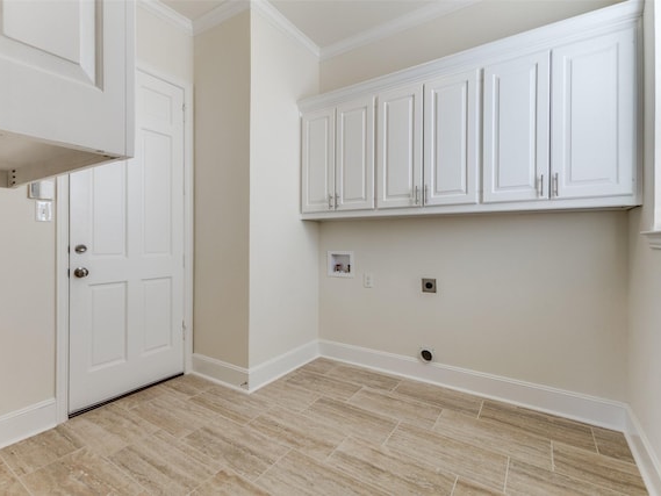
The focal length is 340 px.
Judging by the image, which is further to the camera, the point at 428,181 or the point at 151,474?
the point at 428,181

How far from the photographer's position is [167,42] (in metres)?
2.58

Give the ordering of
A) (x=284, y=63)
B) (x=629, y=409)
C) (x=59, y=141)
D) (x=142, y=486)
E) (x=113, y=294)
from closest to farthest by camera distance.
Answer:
(x=59, y=141) → (x=142, y=486) → (x=629, y=409) → (x=113, y=294) → (x=284, y=63)

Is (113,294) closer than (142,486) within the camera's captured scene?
No

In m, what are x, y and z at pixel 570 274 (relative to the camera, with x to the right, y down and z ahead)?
(1.49, 0.17, 2.12)

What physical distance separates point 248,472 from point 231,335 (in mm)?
1064

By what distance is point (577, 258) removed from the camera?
210cm

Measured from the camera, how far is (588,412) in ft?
6.77

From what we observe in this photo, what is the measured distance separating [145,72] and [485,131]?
239 centimetres

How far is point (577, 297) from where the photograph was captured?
2105 millimetres

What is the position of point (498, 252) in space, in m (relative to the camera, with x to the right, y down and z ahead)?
(1.16, 0.03, 2.34)

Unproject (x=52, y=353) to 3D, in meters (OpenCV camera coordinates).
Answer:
(-1.67, 0.63, 1.98)

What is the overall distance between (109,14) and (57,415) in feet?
7.62

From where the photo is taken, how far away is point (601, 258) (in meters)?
2.04

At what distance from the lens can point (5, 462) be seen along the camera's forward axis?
1644mm

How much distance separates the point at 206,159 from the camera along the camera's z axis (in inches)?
106

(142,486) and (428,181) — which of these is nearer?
(142,486)

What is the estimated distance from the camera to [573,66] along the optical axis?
6.07 ft

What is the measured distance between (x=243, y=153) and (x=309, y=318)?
1.52 metres

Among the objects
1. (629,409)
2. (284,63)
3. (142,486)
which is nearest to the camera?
(142,486)

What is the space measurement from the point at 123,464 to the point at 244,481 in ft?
2.07

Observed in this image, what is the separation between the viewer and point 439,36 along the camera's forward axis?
2.56 meters

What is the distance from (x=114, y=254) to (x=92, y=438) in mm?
1121
